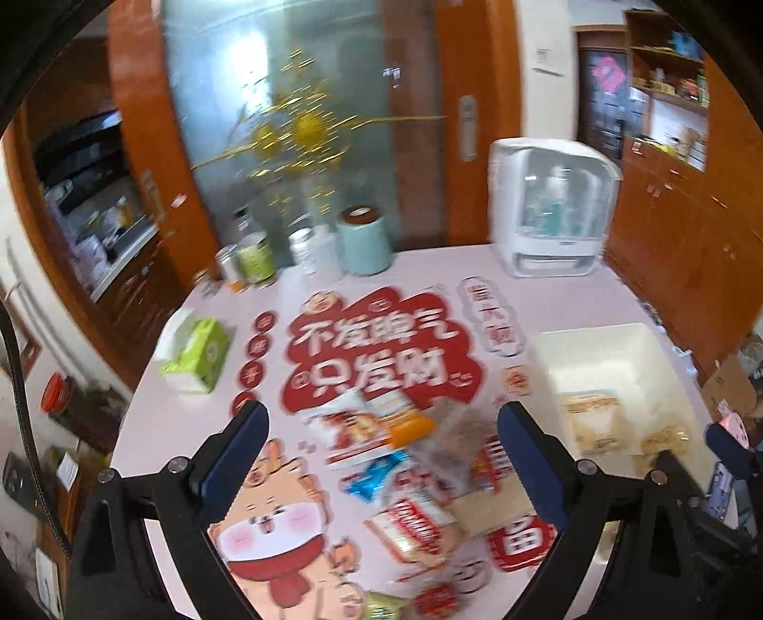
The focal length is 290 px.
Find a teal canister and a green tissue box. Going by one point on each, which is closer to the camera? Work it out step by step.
Teal canister: at (361, 229), depth ≈ 57.2 cm
Green tissue box: at (194, 373), depth ≈ 41.3 cm
Depths: 41.3 < 57.2
Closer: green tissue box
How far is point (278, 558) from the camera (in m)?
0.257
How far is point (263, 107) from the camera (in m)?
0.473
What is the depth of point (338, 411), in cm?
37.2
